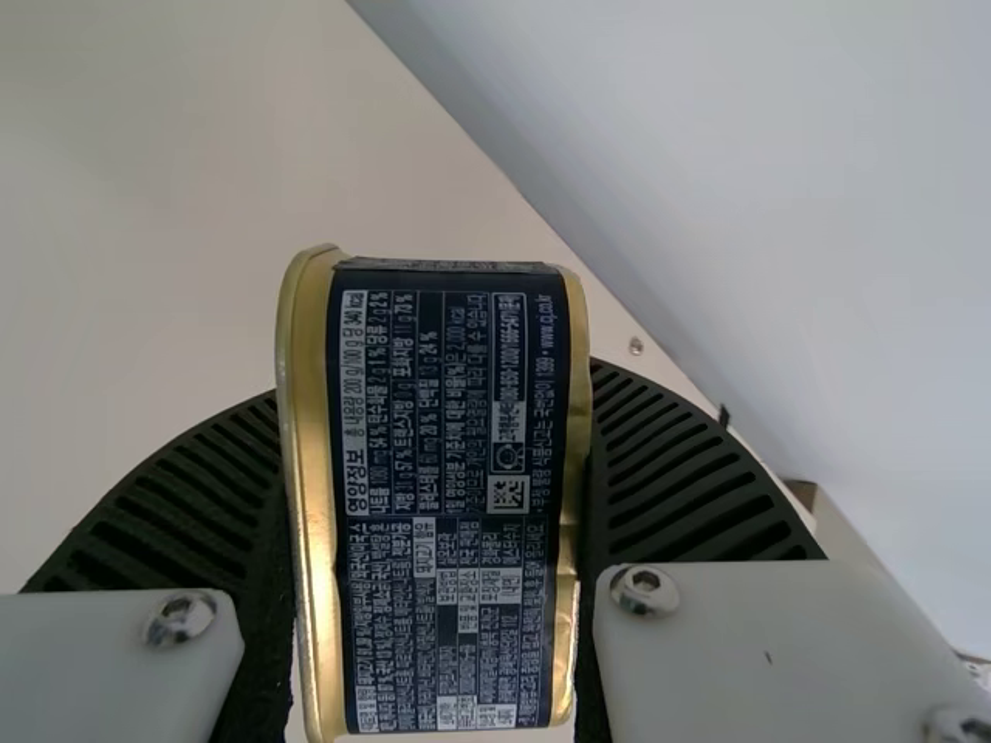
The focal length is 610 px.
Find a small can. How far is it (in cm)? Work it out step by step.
Position in the image: (435, 386)
Edges: (289, 495), (579, 480)
Apparent size = √((579 - 289)² + (495 - 480)²) = 290 px
Physical size ≈ 4.7 cm
Depth = focal length × physical size / apparent size = 610 × 4.7 / 290 = 9.9 cm
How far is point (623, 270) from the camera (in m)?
0.518
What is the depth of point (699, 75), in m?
0.335
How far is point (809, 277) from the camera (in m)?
0.437
